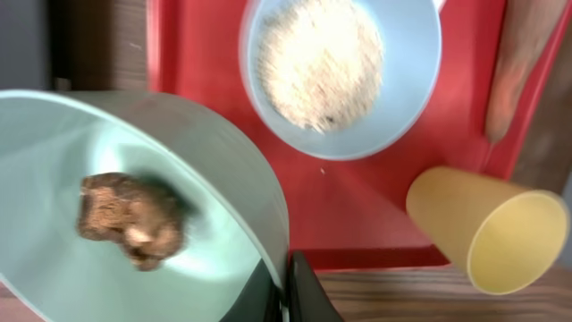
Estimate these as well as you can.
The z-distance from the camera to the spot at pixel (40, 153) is 10.9 centimeters.
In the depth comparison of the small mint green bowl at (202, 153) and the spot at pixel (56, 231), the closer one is the small mint green bowl at (202, 153).
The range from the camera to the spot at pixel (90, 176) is 12.3 centimeters.
